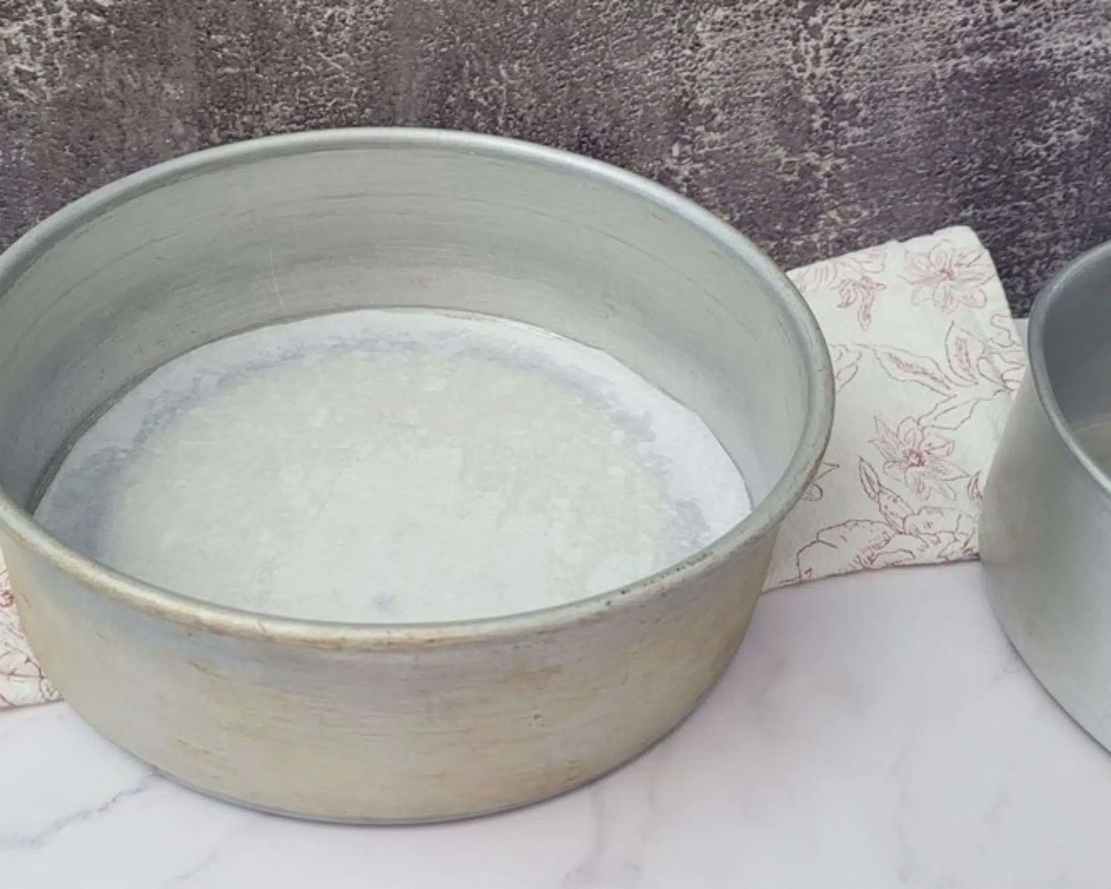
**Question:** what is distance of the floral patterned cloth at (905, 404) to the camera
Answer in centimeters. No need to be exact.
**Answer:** 66 centimeters

